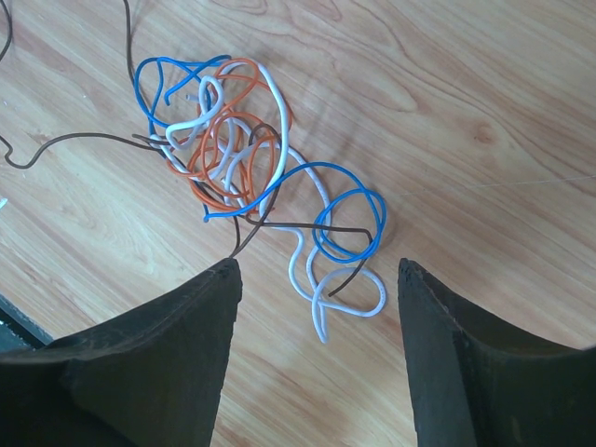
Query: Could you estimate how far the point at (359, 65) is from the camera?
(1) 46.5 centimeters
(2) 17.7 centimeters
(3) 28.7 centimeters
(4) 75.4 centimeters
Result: (2)
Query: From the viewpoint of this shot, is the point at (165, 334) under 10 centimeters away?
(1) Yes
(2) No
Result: (1)
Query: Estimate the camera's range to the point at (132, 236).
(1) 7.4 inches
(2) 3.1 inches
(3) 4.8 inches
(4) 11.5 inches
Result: (4)
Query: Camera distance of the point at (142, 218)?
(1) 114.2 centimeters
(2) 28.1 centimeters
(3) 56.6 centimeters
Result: (2)
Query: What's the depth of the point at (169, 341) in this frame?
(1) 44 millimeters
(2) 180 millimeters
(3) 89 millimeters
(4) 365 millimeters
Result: (3)
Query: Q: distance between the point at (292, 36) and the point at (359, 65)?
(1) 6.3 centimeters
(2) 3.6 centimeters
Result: (2)
